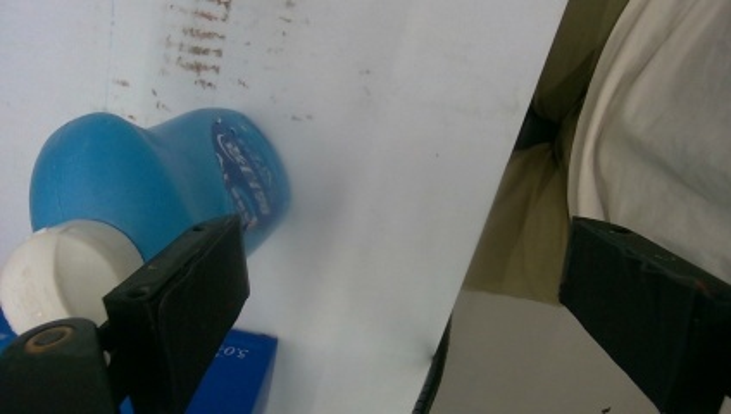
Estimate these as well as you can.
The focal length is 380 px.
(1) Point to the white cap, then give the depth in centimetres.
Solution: (52, 271), 9.6 centimeters
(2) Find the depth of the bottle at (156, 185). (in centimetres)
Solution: Approx. 12.9 centimeters.
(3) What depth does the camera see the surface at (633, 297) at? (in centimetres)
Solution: Approx. 7.4 centimeters.
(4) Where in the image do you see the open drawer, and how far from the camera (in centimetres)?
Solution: Not in the image.
